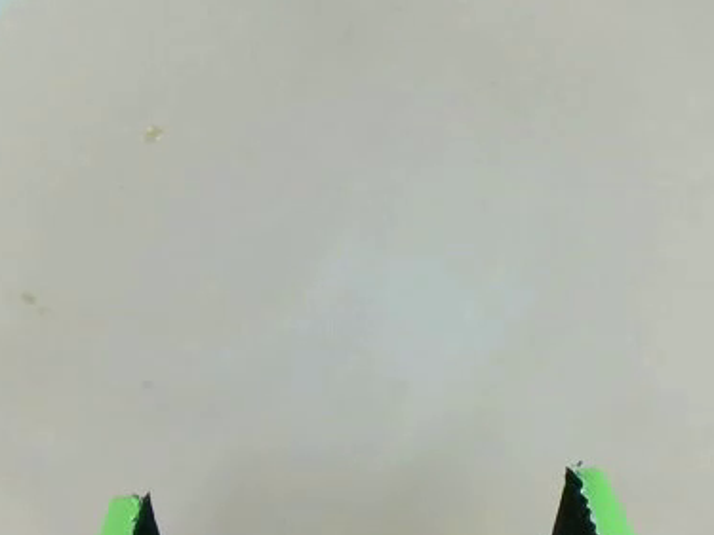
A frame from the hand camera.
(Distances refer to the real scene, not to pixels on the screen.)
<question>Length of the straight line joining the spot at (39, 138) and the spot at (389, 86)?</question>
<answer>0.227 m</answer>
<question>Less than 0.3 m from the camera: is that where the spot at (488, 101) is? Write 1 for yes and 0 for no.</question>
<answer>0</answer>
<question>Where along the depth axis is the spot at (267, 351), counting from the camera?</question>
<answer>0.391 m</answer>
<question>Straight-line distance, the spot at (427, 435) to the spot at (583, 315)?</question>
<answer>0.119 m</answer>
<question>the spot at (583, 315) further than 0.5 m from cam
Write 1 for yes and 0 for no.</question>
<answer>0</answer>
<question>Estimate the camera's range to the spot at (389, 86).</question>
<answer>0.424 m</answer>
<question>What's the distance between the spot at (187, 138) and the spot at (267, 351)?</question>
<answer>0.141 m</answer>
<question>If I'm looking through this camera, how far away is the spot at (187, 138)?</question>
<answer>0.414 m</answer>
